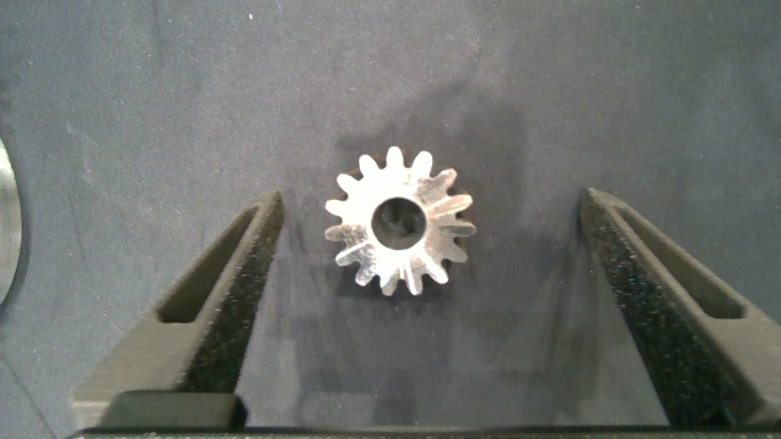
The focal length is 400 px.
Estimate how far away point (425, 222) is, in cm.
11.5
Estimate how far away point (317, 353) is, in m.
0.149
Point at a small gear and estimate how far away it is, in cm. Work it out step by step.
Location: (399, 229)
Edge pixels: (396, 147), (402, 278)
Size in the image = sqrt((402 - 396)^2 + (278 - 147)^2) = 131 px
Actual size ≈ 3.8 cm
Distance = focal length * actual size / size in the image = 400 * 3.8 / 131 = 11.6 cm
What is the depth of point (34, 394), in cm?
16.3
